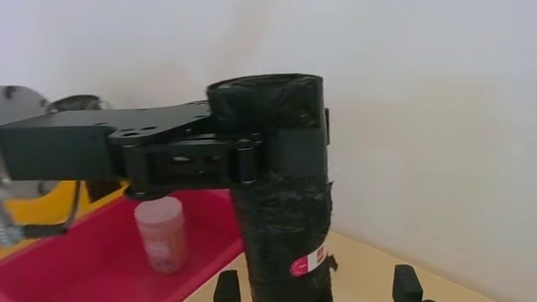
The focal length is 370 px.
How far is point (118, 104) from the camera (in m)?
0.51
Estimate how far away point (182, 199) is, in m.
0.48
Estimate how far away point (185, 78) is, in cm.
42.1
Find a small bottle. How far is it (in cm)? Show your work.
Position in the image: (160, 218)
Endpoints: (143, 241), (184, 231)
Size in the image = sqrt((184 - 143)^2 + (241 - 231)^2) = 42 px
Physical size: about 4.4 cm
Distance from the camera = focal length * physical size / size in the image = 370 * 4.4 / 42 = 38.8 cm
